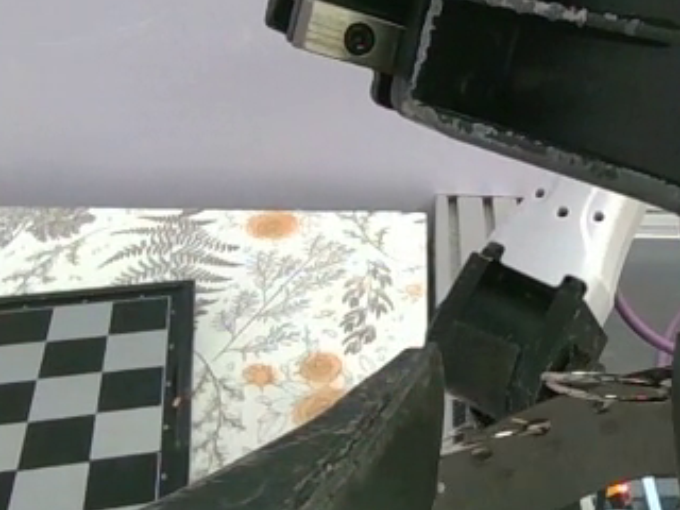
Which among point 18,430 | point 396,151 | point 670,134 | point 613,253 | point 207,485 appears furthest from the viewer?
point 396,151

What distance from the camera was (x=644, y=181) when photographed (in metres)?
0.12

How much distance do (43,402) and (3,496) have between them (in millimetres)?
69

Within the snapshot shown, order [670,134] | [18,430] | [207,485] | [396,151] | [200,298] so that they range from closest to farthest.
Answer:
[207,485]
[670,134]
[18,430]
[200,298]
[396,151]

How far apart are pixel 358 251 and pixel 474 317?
0.977 feet

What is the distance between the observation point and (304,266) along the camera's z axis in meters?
0.72

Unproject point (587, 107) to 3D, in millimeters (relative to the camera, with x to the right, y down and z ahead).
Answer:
(38, -23, 138)

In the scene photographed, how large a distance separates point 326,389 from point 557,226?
8.82 inches

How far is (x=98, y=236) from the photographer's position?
76.4 cm

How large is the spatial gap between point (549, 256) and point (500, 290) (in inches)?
1.16

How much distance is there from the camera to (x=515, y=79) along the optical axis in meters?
0.15

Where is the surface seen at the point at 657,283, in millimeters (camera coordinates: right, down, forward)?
(245, 23, 679)

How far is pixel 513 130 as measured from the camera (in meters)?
0.15

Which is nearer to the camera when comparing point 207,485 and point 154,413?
point 207,485

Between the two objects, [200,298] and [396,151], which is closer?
[200,298]

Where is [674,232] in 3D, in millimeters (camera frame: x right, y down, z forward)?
(281, -19, 733)

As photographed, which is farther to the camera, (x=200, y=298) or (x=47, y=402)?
(x=200, y=298)

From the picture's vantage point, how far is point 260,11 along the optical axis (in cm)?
71.9

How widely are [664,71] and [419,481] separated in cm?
6.6

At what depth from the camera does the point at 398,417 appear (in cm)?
10.8

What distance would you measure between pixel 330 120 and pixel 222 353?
223 mm

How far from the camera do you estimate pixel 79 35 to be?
2.432 feet

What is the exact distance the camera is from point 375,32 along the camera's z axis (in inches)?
6.55
